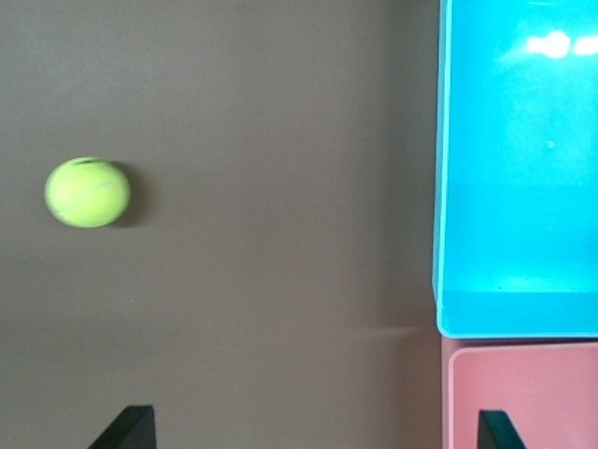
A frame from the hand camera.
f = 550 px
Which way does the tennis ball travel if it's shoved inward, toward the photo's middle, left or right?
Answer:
right
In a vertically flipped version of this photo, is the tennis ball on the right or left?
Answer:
left
